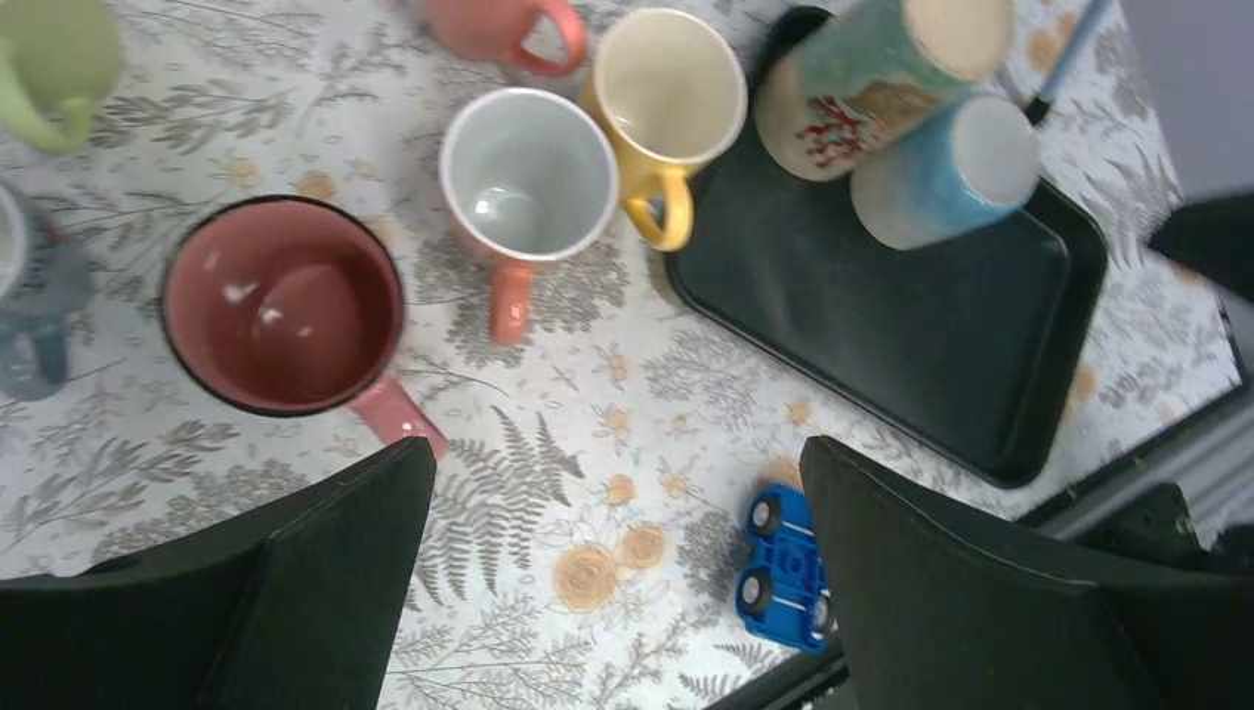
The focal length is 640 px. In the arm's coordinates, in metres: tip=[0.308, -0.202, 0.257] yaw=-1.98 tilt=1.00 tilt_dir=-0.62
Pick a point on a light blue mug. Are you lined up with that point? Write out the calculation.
Light blue mug: at (45, 272)
Where the gripper would land if it went straight down: (495, 428)
Offset right in the image ~ -0.194 m
Offset up in the image ~ 0.064 m
Image right, in the arm's axes = (cos(yaw), sin(yaw)) = (cos(-1.98), sin(-1.98)) = (-0.398, -0.917)
Image up, in the arm's axes = (-sin(yaw), cos(yaw)) = (0.917, -0.398)
Move = offset right * image right + offset up * image up = -0.194 * (-0.398, -0.917) + 0.064 * (0.917, -0.398) = (0.136, 0.152) m
New position = tip + move = (0.308, -0.202) + (0.136, 0.152) = (0.444, -0.050) m
Length of the move = sqrt(0.136**2 + 0.152**2) = 0.204 m
Lined up (within 0.02 m)? 0.204 >= 0.02, so no
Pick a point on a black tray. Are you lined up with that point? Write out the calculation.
Black tray: at (938, 329)
Where the gripper would land if it went straight down: (495, 428)
Offset right in the image ~ 0.332 m
Offset up in the image ~ 0.076 m
Image right, in the arm's axes = (cos(yaw), sin(yaw)) = (cos(-1.98), sin(-1.98)) = (-0.398, -0.917)
Image up, in the arm's axes = (-sin(yaw), cos(yaw)) = (0.917, -0.398)
Move = offset right * image right + offset up * image up = 0.332 * (-0.398, -0.917) + 0.076 * (0.917, -0.398) = (-0.062, -0.335) m
New position = tip + move = (0.308, -0.202) + (-0.062, -0.335) = (0.246, -0.537) m
Length of the move = sqrt((-0.062)**2 + (-0.335)**2) = 0.341 m
Lined up (within 0.02 m)? 0.341 >= 0.02, so no
